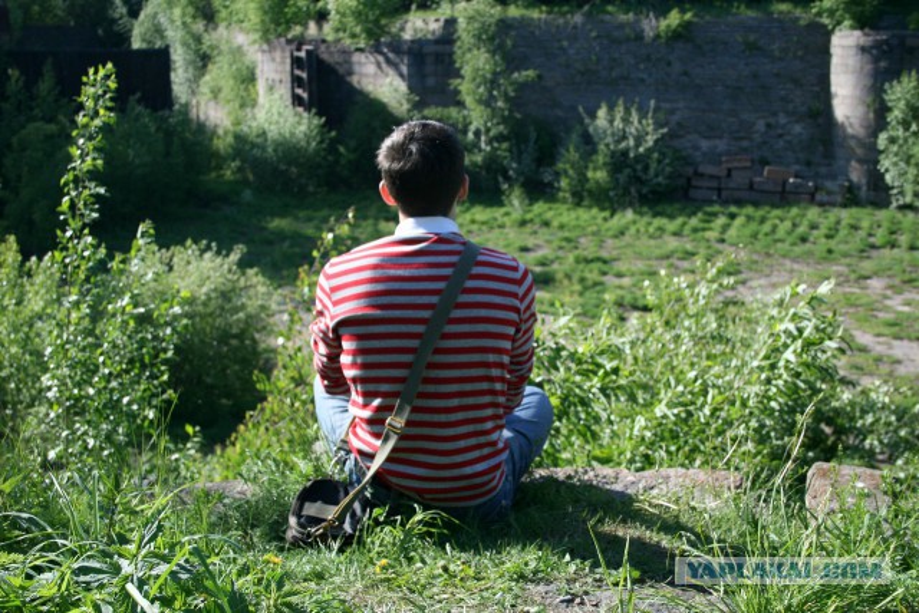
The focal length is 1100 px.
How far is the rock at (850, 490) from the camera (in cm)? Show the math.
Endpoints: (805, 504), (888, 496)
Physical span ≈ 28.7 cm
Span in pixels = √((888 − 805)² + (504 − 496)²) = 83 px
Depth = focal length × physical span ÷ span in pixels = 1100 × 28.7 ÷ 83 = 380.4 cm
